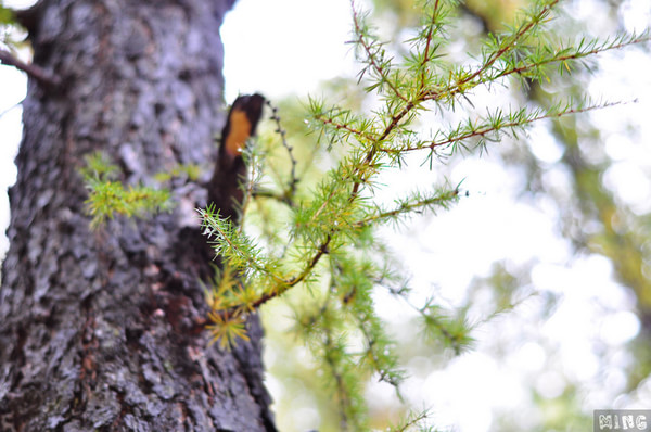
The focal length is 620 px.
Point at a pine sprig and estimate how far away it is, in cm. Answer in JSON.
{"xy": [117, 193], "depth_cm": 61.7}
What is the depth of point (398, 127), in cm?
48.2
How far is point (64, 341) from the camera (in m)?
0.638
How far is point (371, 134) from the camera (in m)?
0.484
